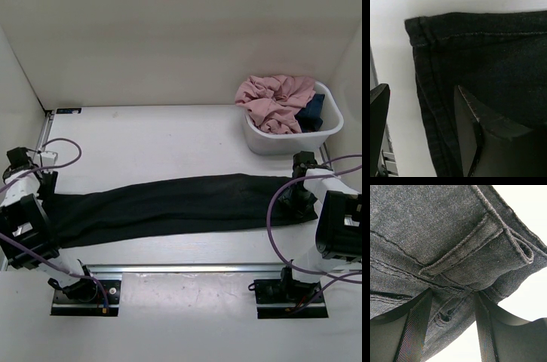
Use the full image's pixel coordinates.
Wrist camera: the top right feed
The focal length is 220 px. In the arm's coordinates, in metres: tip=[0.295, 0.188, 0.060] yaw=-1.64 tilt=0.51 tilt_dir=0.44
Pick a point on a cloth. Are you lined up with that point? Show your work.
Cloth: pixel (519, 56)
Spot straight below the gripper: (436, 61)
Offset right in the image ≈ 0.068 m
Offset up in the image ≈ 0.013 m
Image right, in the arm's axes = (cos(yaw), sin(yaw)) = (cos(-1.64), sin(-1.64)) = (-0.069, -0.998)
Image up, in the arm's axes = (-sin(yaw), cos(yaw)) = (0.998, -0.069)
Move = offset right * image right + offset up * image up = 0.068 * (-0.069, -0.998) + 0.013 * (0.998, -0.069) = (0.008, -0.069) m
Target = tip + move = (0.295, 0.188) + (0.008, -0.069) = (0.303, 0.119) m
Distance to move = sqrt(0.008^2 + (-0.069)^2) = 0.069 m
Lined up (within 0.02 m)? 0.069 >= 0.02, so no
